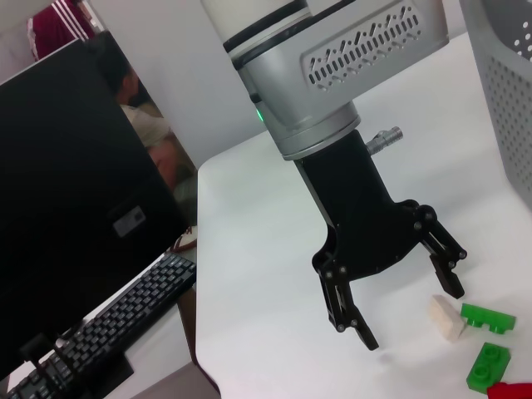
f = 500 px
Input: I'm curious how wide the cream block is.
Output: 1.9 cm
Input: Estimate the real-world distance between the cream block at pixel (448,317) and the monitor at pixel (76,191).
1: 11.3 cm
2: 53.3 cm
3: 24.5 cm
4: 116.0 cm
Output: 2
Input: Actual length of the cream block, please.
1: 7.1 cm
2: 3.8 cm
Output: 2
Input: If I'm looking through this camera, how far away is the cream block?
1: 36.4 cm
2: 70.3 cm
Output: 1
